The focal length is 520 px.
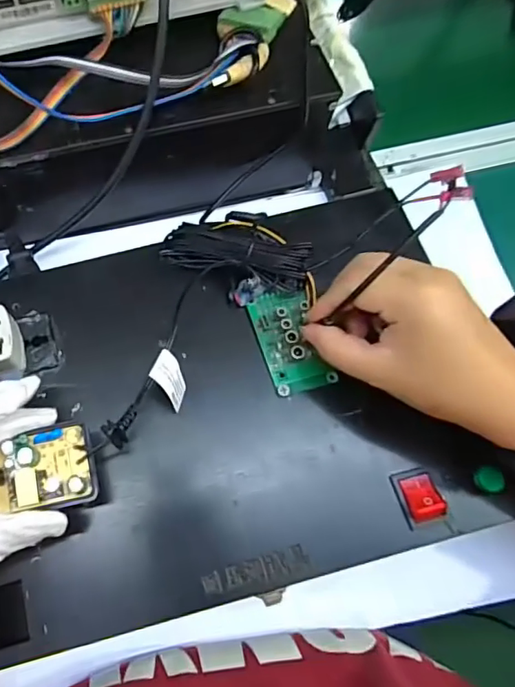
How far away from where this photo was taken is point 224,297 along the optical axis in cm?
35.4

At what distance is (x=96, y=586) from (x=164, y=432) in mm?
95

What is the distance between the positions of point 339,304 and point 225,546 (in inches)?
5.99

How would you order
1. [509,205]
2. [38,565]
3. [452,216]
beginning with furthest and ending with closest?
[509,205]
[452,216]
[38,565]

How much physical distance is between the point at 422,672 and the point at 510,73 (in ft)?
2.43

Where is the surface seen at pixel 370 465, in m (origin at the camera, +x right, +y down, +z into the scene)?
(0.061, 0.072, 0.340)

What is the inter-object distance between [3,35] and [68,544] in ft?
1.09

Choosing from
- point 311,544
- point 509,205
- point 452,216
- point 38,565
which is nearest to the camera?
point 38,565

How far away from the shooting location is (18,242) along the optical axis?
0.36m

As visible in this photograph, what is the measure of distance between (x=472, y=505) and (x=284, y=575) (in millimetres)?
116

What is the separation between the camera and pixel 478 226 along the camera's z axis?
0.48 m

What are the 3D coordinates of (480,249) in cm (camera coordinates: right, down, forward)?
(17.3, -7.9, 47.8)

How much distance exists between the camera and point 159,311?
338mm

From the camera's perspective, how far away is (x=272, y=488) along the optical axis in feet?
1.06

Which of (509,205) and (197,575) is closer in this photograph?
(197,575)

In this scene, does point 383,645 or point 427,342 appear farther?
point 383,645

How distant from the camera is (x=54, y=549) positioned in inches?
11.46

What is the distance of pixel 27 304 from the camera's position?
32.9cm

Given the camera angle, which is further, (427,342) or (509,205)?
(509,205)

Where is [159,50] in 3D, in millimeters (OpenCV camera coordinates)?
(-61, -175, 295)

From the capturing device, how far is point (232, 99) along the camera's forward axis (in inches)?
13.89

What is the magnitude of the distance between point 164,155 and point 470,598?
1.175ft

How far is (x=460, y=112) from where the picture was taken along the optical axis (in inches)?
34.11
